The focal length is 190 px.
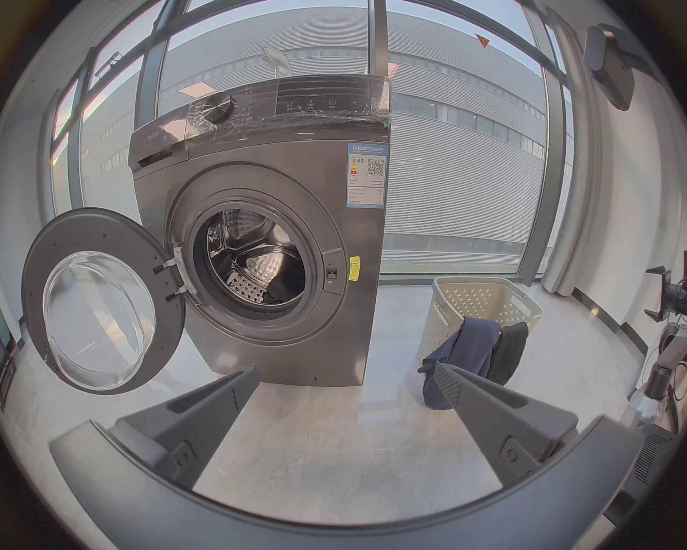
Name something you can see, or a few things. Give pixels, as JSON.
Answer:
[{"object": "door", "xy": [99, 301]}]

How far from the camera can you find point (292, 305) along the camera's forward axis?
0.48 meters

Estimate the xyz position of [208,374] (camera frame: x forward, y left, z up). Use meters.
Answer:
(0.596, 0.545, -0.408)

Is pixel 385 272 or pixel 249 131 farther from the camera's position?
pixel 385 272

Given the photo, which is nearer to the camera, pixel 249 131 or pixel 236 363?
pixel 249 131

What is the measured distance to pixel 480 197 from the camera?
1.05 meters

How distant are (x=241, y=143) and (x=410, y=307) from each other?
1.05 meters

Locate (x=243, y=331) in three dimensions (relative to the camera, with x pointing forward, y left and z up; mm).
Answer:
(475, 280, -161)

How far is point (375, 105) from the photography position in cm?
23.0

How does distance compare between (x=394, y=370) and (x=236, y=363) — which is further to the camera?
(x=394, y=370)

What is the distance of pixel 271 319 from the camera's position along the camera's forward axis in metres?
0.46

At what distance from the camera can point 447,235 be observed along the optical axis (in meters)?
1.18

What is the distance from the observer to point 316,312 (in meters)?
0.44

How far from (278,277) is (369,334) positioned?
36.1 centimetres

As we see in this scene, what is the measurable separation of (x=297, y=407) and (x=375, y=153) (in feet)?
2.40

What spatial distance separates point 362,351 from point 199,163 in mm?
588

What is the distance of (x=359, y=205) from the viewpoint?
1.041 feet

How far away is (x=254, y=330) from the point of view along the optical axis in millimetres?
472
